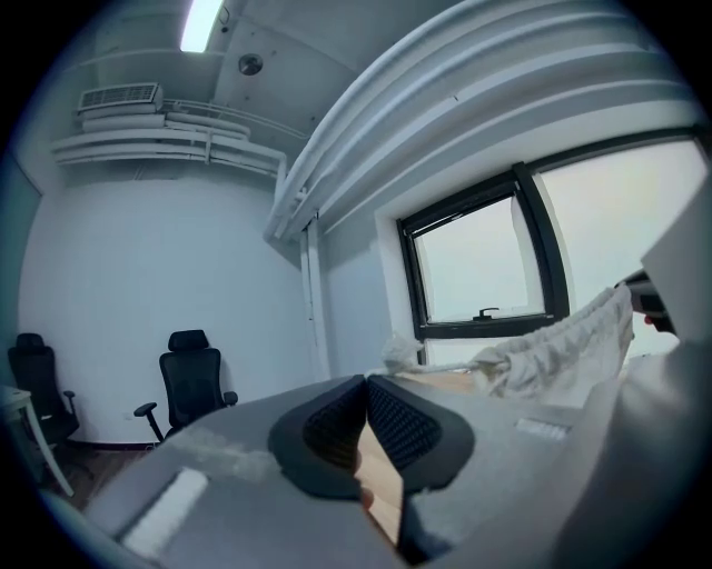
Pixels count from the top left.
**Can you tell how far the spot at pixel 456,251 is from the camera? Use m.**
About 1.023 m.

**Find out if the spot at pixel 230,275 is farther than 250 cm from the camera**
No.

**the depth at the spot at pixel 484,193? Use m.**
About 0.792 m.

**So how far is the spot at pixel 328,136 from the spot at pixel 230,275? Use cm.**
About 142.8 cm.

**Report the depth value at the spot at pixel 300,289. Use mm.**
About 1817 mm.

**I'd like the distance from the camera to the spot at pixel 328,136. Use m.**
About 0.663 m.

